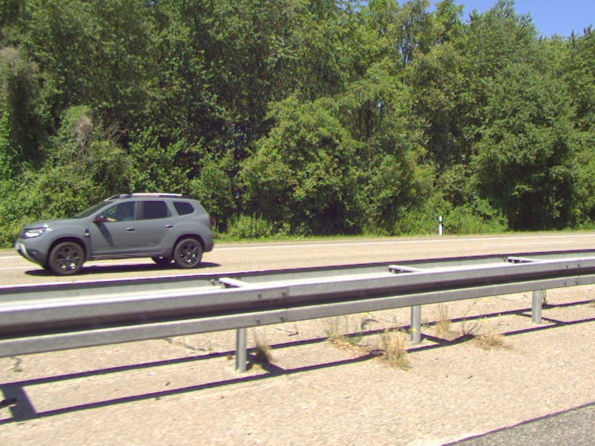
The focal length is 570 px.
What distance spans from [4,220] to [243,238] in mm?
14514

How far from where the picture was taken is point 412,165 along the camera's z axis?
3930 centimetres

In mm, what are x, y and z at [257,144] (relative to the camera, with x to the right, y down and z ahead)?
(-2276, -4214, 31723)

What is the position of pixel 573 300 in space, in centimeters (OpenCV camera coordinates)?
(392, 105, 852)

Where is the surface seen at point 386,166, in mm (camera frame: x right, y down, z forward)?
(5327, -3334, 34821)

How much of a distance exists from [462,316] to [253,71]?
27.9m

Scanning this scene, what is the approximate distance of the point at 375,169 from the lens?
34.9 meters

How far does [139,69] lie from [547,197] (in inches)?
1181

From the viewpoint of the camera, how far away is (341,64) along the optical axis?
36310mm

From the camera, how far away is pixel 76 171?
25554 millimetres

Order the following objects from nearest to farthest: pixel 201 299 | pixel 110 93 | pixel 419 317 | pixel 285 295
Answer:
pixel 201 299 → pixel 285 295 → pixel 419 317 → pixel 110 93

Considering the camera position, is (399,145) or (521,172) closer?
(399,145)

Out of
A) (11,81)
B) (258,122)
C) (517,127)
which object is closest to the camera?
(11,81)

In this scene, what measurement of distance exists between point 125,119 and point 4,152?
6582mm

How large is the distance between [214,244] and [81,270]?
3038mm

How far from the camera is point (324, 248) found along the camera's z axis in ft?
61.9

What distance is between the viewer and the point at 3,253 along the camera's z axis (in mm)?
16491

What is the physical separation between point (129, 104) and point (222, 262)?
18.0 meters

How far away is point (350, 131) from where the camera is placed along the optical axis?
116 feet

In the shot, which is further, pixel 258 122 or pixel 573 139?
pixel 573 139

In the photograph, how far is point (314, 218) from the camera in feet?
106

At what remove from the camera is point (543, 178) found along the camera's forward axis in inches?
1665

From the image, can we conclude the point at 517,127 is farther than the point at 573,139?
No
